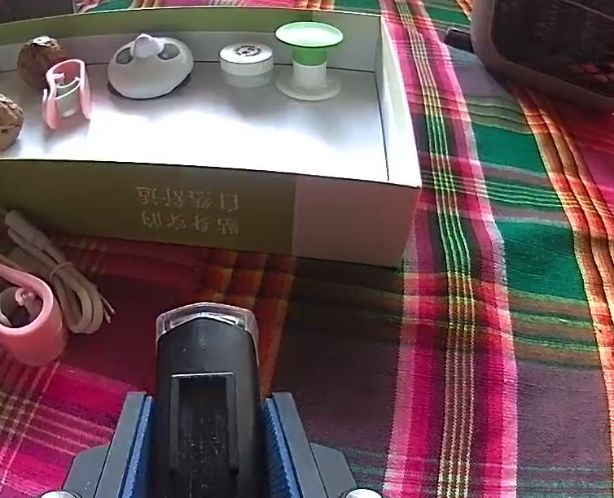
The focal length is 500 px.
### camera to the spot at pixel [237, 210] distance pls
Roughly 154 mm

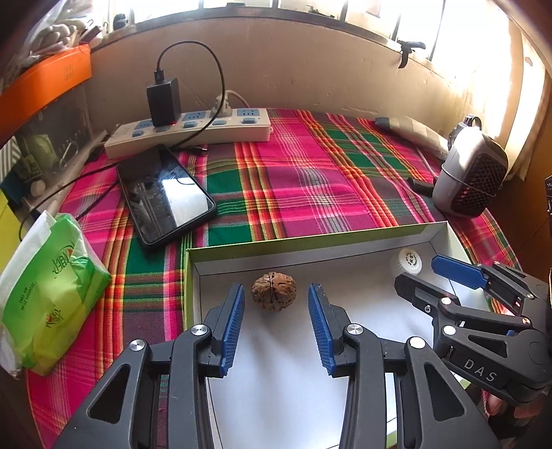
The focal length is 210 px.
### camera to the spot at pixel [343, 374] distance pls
Roughly 65 mm

